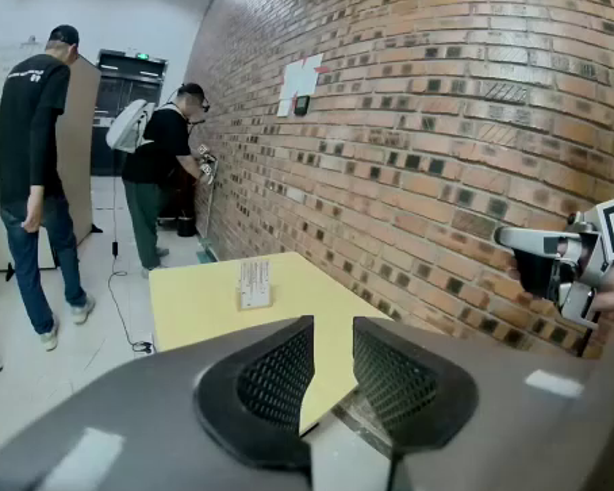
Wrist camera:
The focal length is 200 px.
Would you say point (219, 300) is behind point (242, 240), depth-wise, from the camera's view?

No

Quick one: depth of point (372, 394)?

It's about 9.8 centimeters away.

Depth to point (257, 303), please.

58.8 centimeters, roughly.

